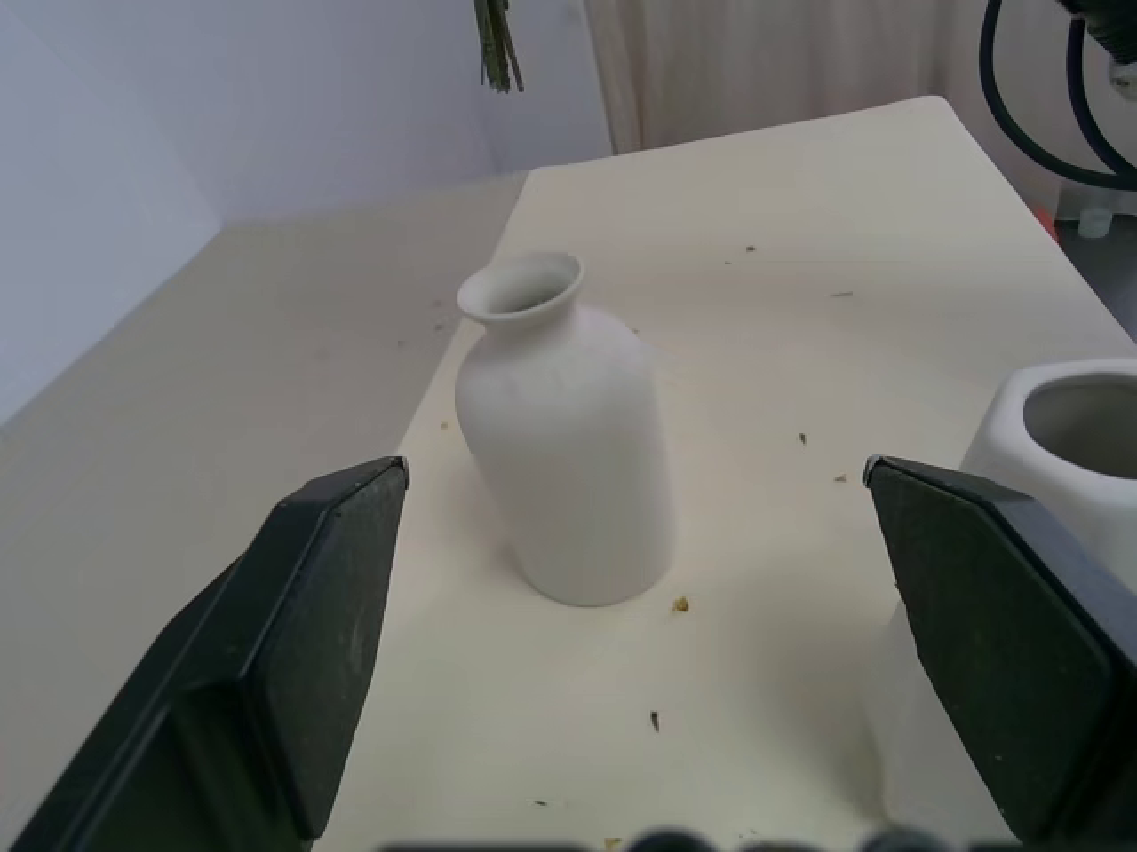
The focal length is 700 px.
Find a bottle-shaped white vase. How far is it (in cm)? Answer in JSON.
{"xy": [564, 444], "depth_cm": 24.7}
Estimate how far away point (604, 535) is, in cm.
27.5
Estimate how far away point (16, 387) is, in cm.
56.7
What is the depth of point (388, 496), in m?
0.094
